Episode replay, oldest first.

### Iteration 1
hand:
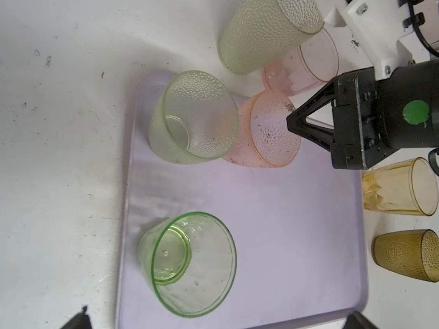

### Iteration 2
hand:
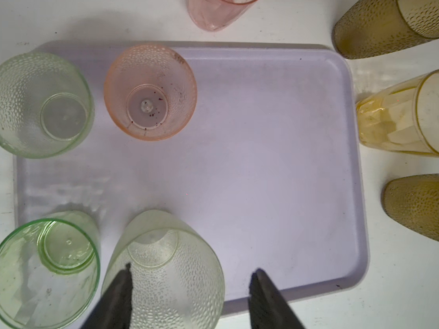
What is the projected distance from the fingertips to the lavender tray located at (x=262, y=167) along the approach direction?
19.7 centimeters.
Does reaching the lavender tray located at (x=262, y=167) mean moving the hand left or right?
Right.
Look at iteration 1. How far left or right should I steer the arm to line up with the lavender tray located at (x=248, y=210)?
Right: 4.3 centimeters.
